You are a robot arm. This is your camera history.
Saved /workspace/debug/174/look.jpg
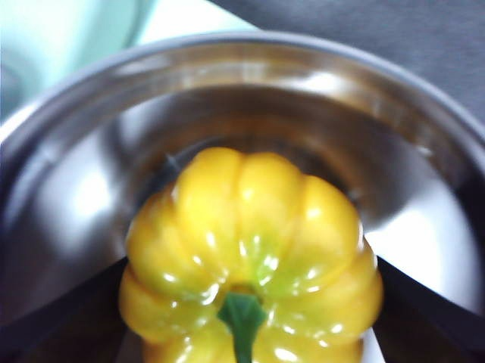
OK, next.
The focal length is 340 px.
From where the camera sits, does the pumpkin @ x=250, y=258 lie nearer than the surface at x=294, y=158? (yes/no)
Yes.
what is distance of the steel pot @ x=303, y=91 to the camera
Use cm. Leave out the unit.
13.4
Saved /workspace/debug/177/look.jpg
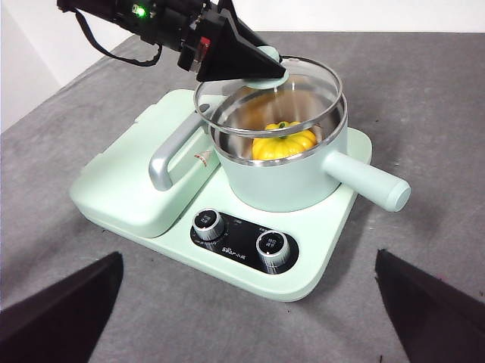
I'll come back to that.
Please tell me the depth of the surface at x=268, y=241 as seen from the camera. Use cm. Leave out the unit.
35.2
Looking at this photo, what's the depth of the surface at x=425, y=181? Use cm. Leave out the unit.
44.5
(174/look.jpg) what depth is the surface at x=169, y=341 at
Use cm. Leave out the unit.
8.8
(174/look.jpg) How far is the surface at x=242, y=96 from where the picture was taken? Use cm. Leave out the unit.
14.1
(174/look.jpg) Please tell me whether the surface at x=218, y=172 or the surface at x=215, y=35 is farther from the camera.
surface at x=215, y=35
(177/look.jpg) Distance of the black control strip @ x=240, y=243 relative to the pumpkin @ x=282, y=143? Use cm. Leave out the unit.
12.5
